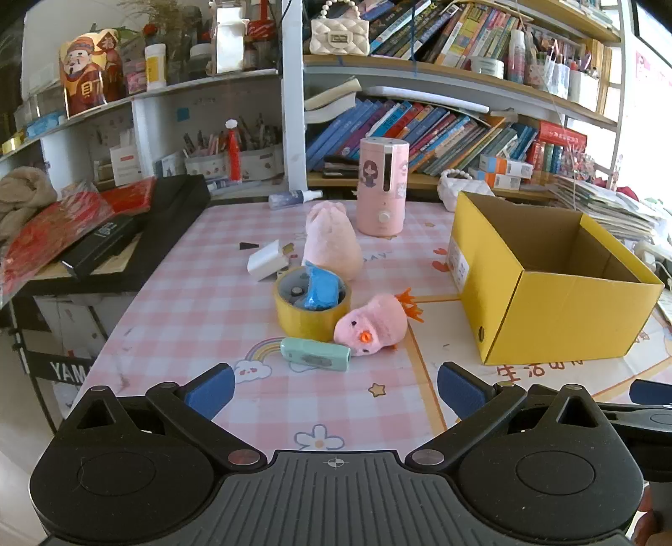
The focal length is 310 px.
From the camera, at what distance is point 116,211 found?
53.5 centimetres

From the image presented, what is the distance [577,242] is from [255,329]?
0.520m

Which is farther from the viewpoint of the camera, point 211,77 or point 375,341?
point 211,77

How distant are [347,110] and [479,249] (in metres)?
0.477

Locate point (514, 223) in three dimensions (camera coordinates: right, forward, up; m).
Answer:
(0.273, 0.425, 0.103)

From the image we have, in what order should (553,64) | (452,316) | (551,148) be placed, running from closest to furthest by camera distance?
(452,316), (553,64), (551,148)

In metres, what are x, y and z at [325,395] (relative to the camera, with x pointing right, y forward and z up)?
(-0.011, 0.278, -0.097)

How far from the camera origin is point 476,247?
34.2 cm

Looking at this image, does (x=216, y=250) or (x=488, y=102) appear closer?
(x=216, y=250)

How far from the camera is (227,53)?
0.450 metres

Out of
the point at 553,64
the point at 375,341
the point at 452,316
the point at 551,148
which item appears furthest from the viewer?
the point at 551,148

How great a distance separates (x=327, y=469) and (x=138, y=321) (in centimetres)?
39.2

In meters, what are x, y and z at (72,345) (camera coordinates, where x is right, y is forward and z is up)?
(-1.133, 0.967, -0.235)

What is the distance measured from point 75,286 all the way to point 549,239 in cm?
83.7

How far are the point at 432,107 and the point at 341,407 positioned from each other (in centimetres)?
71.4

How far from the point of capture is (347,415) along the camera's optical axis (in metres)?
0.261

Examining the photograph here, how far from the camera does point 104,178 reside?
0.754 m

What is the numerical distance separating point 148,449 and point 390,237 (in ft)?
1.713

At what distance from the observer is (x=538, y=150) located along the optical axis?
70.6cm

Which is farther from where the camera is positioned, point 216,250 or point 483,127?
point 483,127

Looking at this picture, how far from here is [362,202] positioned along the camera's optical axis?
52.4cm

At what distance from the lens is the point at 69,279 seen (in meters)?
0.422

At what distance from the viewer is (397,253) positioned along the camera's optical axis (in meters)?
0.498
